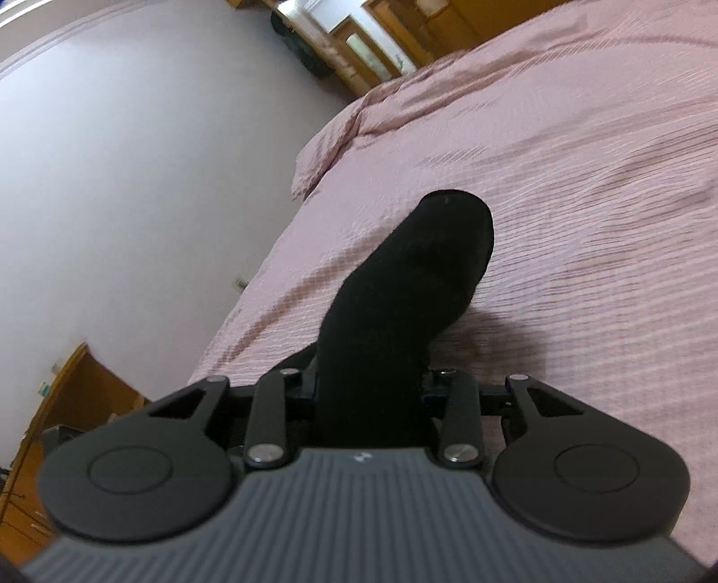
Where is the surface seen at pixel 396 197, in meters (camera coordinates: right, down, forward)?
(0.055, -0.155, 0.573)

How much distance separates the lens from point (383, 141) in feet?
3.077

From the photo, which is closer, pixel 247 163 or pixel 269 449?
pixel 269 449

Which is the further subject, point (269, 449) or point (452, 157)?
point (452, 157)

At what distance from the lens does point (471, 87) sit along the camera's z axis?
745 millimetres

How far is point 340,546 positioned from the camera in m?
0.037

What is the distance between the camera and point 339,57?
2.589m

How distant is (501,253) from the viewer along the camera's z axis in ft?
1.016

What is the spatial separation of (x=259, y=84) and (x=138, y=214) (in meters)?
1.566

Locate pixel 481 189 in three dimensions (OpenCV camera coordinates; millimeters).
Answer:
(153, -126, 407)

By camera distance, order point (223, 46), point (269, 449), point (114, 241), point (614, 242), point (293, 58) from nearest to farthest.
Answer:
point (269, 449), point (614, 242), point (114, 241), point (223, 46), point (293, 58)

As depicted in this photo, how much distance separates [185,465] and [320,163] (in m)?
1.214

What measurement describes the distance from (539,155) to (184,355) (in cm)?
177.3

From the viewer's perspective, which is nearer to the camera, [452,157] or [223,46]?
[452,157]

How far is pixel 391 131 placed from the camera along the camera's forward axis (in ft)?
3.203

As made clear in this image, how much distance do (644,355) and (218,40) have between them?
3.174 metres

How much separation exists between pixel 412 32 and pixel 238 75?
5.620 feet

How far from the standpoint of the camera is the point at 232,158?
2.037 metres

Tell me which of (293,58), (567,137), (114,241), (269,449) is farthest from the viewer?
(293,58)

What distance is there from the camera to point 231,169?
79.48 inches

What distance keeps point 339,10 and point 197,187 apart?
276.7cm

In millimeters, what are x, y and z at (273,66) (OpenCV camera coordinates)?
(-827, -1987, 2477)

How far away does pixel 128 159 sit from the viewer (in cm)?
148.1
